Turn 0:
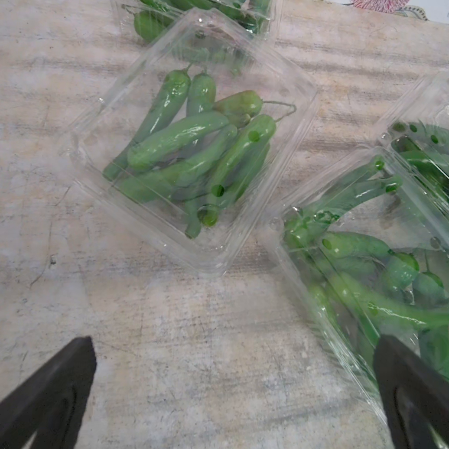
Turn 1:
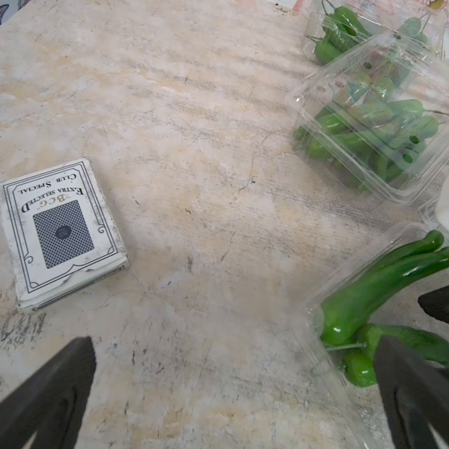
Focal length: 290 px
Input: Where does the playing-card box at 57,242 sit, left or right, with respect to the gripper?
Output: My answer: left.
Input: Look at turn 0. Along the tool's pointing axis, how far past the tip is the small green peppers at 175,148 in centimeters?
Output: Looks like 14.6 cm.
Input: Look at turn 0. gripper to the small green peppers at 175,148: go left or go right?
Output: left
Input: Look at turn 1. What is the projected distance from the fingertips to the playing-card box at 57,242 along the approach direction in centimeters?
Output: About 9.5 cm along the axis.
